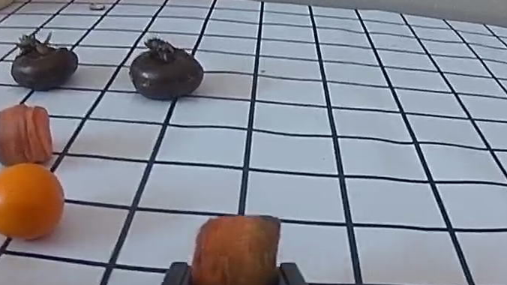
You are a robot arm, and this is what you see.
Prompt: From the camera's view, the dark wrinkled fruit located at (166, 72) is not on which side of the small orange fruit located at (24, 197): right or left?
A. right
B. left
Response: B

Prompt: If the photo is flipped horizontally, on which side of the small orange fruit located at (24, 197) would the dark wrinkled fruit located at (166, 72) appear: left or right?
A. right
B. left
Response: B

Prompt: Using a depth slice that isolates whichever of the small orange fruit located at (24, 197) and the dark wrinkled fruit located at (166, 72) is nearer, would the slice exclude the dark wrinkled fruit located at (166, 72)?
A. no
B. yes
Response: B

